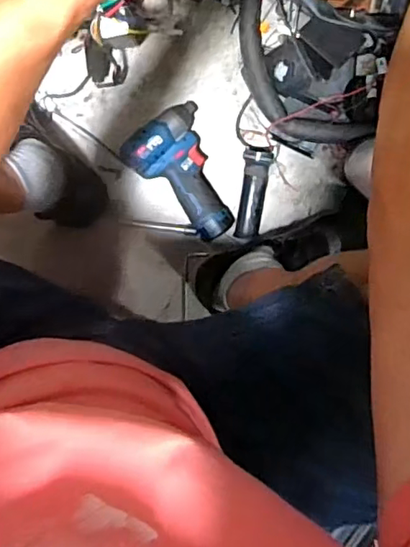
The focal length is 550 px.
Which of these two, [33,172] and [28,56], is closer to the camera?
[28,56]

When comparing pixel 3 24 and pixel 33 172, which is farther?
pixel 33 172

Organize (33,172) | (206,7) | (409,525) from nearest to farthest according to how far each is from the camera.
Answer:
(409,525) < (33,172) < (206,7)

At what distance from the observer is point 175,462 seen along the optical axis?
0.32 meters

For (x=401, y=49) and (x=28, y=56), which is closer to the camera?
(x=28, y=56)

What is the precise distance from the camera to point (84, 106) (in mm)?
781

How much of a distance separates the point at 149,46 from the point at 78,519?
64.2 cm

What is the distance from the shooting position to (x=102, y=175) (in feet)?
2.65

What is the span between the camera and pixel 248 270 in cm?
72.1

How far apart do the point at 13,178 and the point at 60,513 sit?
451mm

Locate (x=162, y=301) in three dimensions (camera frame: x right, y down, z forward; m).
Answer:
(-0.062, 0.035, 0.847)

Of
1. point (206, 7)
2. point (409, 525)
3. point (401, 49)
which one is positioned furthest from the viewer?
point (206, 7)

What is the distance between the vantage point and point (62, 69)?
2.523 feet

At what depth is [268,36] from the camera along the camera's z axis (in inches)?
29.58

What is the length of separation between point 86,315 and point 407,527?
38.9cm

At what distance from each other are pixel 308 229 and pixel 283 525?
1.553ft

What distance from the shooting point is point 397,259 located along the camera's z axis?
1.081 feet

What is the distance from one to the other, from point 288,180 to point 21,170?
1.227 ft

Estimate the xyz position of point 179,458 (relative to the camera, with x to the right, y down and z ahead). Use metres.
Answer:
(-0.014, 0.096, 0.322)

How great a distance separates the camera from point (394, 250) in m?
0.33

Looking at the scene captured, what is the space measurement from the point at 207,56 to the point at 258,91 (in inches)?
3.73

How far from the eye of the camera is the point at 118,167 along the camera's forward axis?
0.81 m

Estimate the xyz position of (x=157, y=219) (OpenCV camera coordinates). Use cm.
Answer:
(-7.1, -8.5, 82.4)
